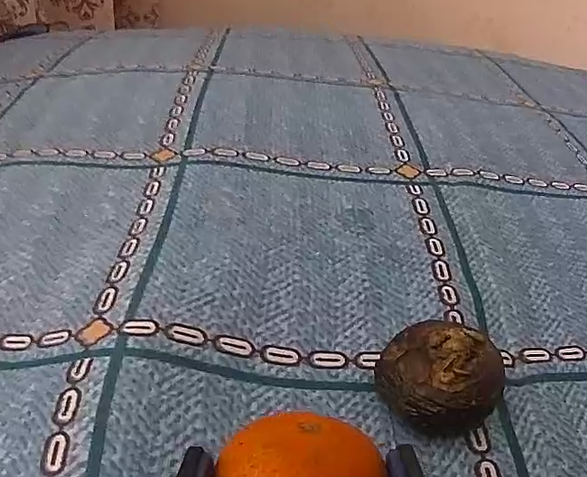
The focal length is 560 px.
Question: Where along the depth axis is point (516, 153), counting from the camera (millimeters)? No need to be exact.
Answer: 322 mm.

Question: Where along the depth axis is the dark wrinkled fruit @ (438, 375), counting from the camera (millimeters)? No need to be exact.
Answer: 154 mm.

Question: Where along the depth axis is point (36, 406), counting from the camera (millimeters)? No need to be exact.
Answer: 150 mm.

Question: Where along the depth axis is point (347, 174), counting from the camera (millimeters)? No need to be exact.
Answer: 282 mm.

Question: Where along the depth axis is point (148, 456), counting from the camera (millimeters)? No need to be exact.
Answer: 141 mm.

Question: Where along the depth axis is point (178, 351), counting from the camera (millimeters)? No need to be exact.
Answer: 173 mm.

